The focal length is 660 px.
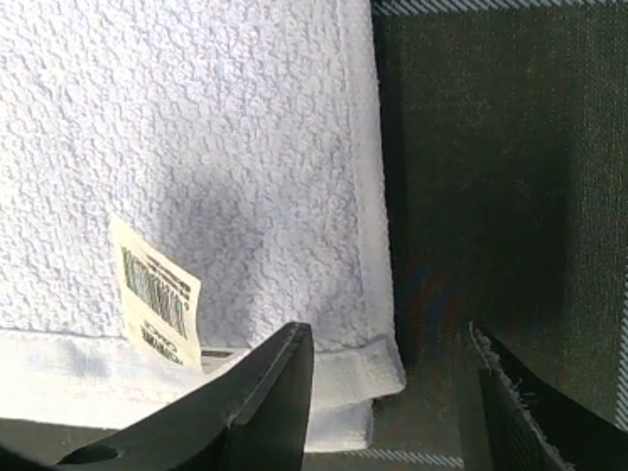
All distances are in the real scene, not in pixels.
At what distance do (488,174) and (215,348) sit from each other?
0.271 ft

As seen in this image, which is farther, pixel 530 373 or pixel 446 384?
pixel 446 384

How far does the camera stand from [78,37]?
162 millimetres

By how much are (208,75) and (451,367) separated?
88mm

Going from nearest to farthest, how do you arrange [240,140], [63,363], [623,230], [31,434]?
[623,230] → [240,140] → [63,363] → [31,434]

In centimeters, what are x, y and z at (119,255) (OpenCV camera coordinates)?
(-4.8, 0.5, 17.1)

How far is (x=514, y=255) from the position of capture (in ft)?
0.468

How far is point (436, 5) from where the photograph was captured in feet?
0.444

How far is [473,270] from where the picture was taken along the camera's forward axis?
14.7cm

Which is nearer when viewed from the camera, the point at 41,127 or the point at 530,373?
the point at 530,373

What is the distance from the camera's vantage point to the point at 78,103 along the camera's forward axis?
16.8 centimetres

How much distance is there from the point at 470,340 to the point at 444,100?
5.2cm

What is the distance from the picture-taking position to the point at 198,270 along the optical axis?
16.9 cm

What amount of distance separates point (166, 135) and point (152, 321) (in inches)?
1.75

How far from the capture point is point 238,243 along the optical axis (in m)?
0.164

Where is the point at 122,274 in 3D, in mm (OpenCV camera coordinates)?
(-47, 10, 170)

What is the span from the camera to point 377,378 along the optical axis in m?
0.157
